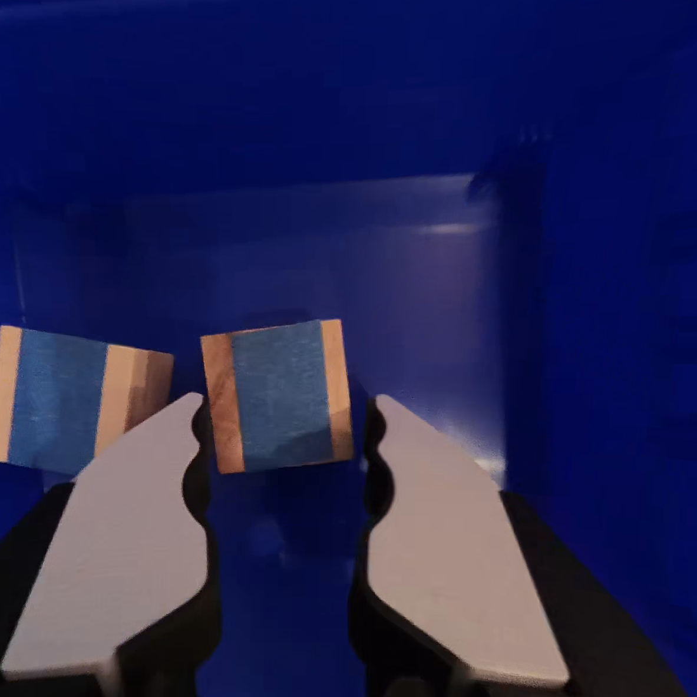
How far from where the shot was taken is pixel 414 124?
0.147 m

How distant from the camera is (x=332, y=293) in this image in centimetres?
17.1

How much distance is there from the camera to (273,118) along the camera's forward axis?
0.443 feet

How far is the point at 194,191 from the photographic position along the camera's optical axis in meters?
0.167

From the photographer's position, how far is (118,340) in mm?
163

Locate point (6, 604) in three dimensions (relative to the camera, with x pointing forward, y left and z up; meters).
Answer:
(0.057, 0.050, -0.037)

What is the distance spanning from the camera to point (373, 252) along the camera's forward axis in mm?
173

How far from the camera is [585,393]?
154 mm

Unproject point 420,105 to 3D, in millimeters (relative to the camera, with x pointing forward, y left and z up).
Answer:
(139, -17, 60)

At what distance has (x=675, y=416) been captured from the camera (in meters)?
0.123

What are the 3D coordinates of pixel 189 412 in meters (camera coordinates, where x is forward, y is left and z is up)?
(0.110, 0.039, -0.016)

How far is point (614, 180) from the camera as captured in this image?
147mm
